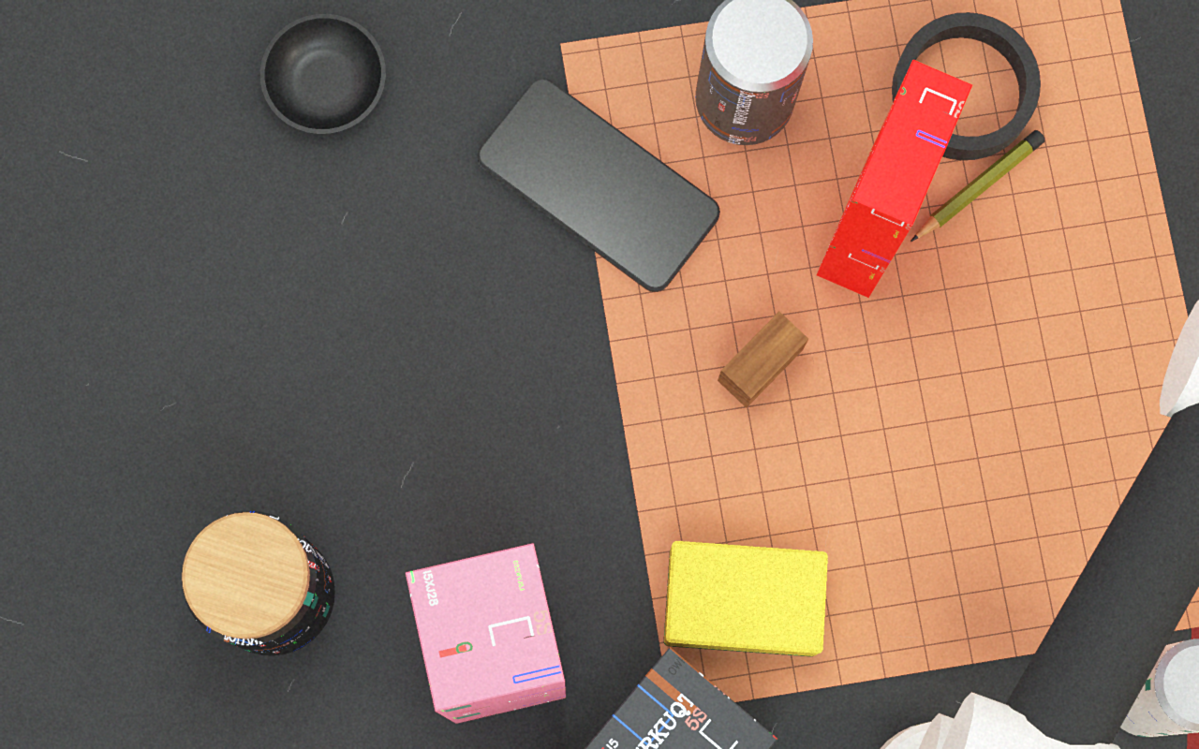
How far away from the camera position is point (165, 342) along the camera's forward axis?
143.4 centimetres

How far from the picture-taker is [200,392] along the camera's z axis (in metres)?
1.428

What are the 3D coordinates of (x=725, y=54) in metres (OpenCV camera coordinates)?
(0.077, -0.195, 1.345)

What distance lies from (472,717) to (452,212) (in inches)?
13.07

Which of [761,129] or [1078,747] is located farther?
[761,129]

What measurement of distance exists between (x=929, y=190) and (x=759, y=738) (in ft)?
1.259

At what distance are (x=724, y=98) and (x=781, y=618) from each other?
0.326m

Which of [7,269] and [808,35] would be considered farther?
[7,269]

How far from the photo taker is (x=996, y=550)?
1413 mm

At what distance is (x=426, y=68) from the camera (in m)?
1.471

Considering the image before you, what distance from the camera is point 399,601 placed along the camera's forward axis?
140.5 centimetres

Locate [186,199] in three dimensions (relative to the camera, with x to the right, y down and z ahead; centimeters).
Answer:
(-27.2, -11.5, 145.2)

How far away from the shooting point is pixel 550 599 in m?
1.406

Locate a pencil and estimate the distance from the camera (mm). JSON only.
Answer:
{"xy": [982, 183], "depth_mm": 1448}

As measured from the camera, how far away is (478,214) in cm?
145.2

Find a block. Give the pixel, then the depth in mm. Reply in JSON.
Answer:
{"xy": [762, 359], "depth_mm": 1398}

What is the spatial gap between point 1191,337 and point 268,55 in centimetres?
62.1

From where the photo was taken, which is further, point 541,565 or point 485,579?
point 541,565

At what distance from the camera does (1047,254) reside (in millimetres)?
1450
